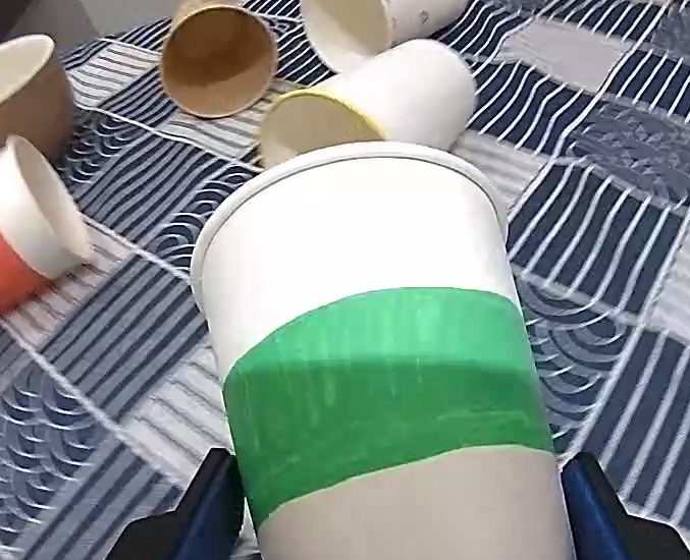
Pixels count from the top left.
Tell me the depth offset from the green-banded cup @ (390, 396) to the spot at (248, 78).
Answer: 10.9 inches
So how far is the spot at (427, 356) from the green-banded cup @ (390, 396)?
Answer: 0.4 inches
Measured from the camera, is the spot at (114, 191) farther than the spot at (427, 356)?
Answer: Yes
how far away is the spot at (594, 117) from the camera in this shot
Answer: 12.5 inches
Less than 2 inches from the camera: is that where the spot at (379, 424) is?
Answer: No
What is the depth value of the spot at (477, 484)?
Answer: 3.6 inches
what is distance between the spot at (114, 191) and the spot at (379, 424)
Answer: 11.4 inches
